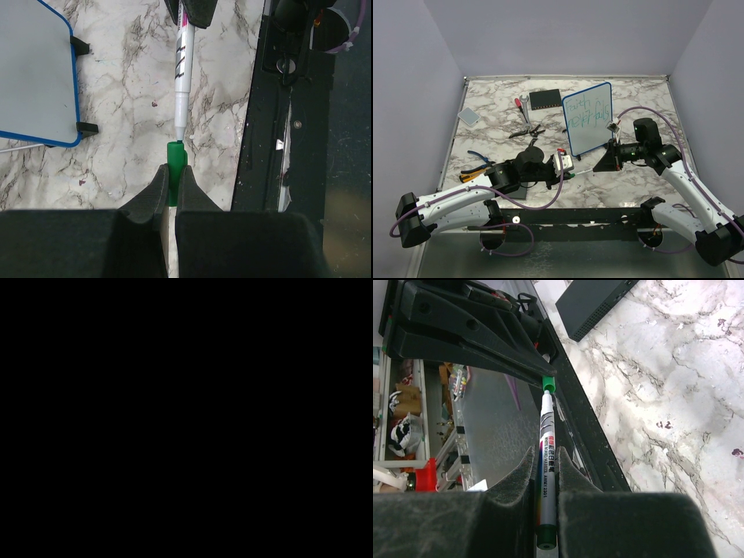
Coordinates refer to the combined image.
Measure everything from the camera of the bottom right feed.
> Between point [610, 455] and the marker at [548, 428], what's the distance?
23.0 cm
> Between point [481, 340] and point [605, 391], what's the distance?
24.1 cm
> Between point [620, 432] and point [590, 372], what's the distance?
12.3 cm
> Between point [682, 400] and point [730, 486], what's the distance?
11.0 cm
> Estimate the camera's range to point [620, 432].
34.9 cm
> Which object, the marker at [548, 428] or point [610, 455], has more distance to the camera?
point [610, 455]
